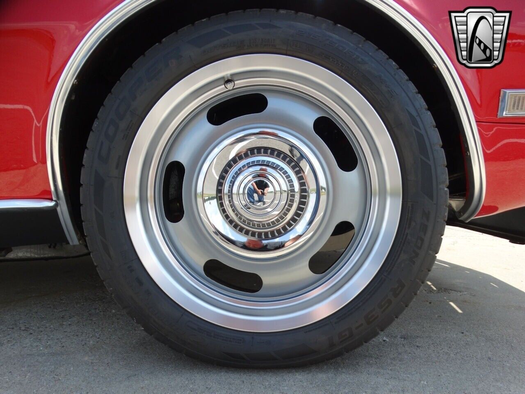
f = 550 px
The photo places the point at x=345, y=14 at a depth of 101.4 cm.
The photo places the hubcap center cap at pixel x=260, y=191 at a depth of 98.4 cm.
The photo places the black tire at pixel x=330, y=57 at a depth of 93.3 cm.
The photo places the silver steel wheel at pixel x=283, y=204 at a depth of 98.9 cm.
